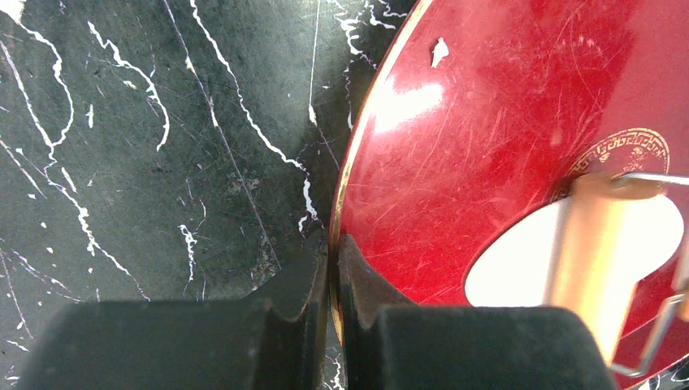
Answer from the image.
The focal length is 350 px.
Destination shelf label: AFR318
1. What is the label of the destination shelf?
The destination shelf label is AFR318.
2. How much space is there between your fingertips and the plate at (487, 121), in m?
0.079
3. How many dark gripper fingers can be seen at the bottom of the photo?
Two fingers
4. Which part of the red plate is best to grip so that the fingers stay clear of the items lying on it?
Rim
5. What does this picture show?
A dark gripper is at the edge of a shiny red plate with a gold border, which sits on a black surface with white veins and holds a white oval item and a blurry tan cylinder.
